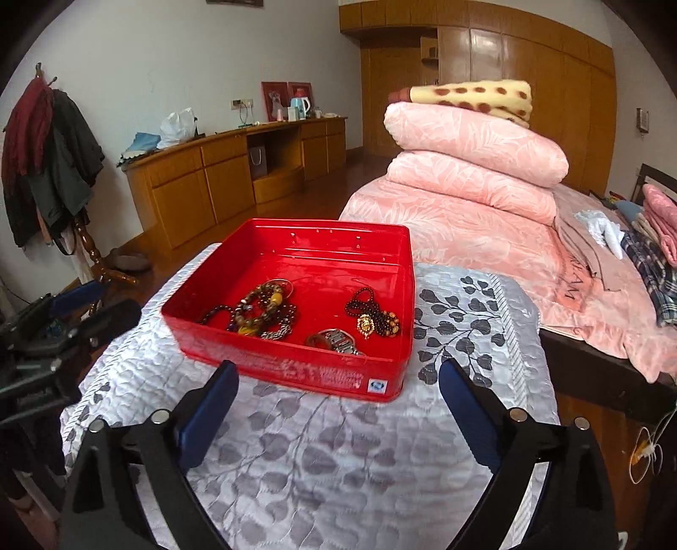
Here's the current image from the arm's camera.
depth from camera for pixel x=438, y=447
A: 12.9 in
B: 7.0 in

B

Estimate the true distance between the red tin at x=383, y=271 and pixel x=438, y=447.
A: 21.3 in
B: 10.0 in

B

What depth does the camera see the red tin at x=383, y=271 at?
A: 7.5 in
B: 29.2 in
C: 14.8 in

C

